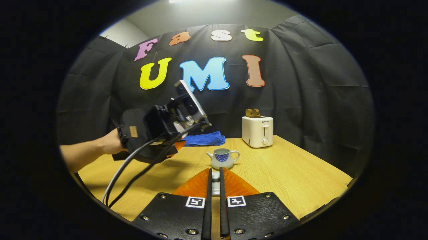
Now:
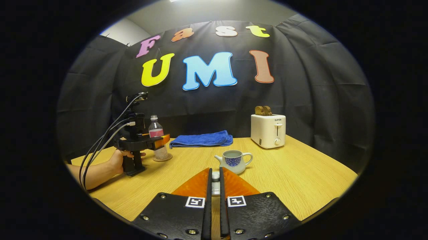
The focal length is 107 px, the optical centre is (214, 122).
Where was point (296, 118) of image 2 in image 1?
[286, 119]
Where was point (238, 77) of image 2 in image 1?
[231, 82]
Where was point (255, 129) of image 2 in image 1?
[245, 130]
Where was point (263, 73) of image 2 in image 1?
[255, 77]
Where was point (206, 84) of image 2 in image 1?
[200, 88]
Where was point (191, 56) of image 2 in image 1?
[187, 61]
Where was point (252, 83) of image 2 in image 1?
[244, 87]
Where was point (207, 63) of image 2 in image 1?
[202, 68]
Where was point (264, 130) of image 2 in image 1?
[252, 131]
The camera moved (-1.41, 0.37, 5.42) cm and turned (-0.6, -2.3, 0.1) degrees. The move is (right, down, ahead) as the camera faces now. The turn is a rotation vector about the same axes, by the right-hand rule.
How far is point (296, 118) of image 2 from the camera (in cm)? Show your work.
In image 1: (286, 119)
Lens distortion: too large to triangulate
Estimated depth ≈ 58.6 cm
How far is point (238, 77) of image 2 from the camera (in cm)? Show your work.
In image 1: (231, 82)
Lens distortion: too large to triangulate
Estimated depth ≈ 62.6 cm
